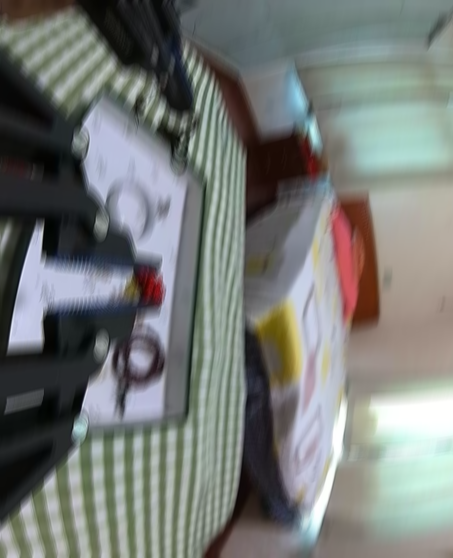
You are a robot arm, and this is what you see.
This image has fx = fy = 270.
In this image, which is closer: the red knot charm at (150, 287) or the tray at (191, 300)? red knot charm
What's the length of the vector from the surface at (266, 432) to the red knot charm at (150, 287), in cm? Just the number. 80.3
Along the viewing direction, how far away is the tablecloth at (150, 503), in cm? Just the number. 23.6
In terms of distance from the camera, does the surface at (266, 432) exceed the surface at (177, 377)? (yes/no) Yes
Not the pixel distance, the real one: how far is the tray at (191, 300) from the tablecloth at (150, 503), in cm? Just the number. 27.6
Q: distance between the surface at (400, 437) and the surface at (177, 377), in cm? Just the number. 177.3
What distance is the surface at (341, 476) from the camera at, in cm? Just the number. 118.0
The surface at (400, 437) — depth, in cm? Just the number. 123.2
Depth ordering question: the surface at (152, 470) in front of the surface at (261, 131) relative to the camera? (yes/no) Yes
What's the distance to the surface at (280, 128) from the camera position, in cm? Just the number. 222.7
